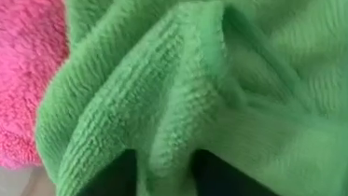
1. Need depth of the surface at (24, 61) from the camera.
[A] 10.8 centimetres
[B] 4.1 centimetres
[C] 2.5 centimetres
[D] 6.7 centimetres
A
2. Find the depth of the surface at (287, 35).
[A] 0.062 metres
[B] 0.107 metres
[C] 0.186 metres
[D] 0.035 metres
B
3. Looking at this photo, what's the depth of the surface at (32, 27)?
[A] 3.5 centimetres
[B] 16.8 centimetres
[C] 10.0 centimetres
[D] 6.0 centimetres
C
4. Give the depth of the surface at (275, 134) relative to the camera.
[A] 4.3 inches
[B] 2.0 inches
A
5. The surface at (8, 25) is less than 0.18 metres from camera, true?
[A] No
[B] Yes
B
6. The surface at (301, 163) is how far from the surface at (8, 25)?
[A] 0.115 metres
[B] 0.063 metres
A
